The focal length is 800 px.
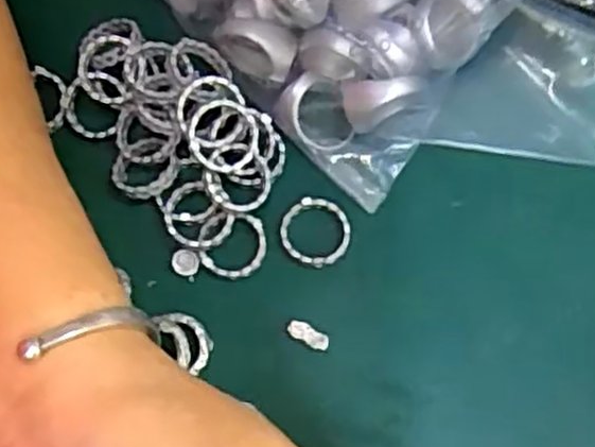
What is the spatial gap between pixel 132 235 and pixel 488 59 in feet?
0.47

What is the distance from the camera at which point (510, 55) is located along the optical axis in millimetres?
296

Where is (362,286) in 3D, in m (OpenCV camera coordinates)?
(0.023, 0.022, 0.275)

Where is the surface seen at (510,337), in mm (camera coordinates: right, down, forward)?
(72, 38, 267)

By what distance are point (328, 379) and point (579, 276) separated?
9.3 cm

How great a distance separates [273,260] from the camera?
277mm

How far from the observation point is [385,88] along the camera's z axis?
26.7cm

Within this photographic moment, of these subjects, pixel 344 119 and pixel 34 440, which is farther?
pixel 344 119

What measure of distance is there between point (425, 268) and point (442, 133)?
0.163 ft

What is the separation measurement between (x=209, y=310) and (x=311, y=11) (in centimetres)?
10.5

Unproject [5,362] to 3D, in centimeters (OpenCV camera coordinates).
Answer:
(-7.3, 3.5, 20.2)

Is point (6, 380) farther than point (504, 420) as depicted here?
No

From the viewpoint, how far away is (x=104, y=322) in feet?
0.68

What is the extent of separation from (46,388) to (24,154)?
0.228ft

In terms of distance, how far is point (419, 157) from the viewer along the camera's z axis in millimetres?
285

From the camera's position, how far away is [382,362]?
0.875 feet

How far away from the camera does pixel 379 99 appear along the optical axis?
269 mm

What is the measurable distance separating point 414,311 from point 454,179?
0.05 m

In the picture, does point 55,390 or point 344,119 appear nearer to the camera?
point 55,390

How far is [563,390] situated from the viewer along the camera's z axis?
26.2 centimetres

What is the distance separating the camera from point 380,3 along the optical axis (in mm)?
278
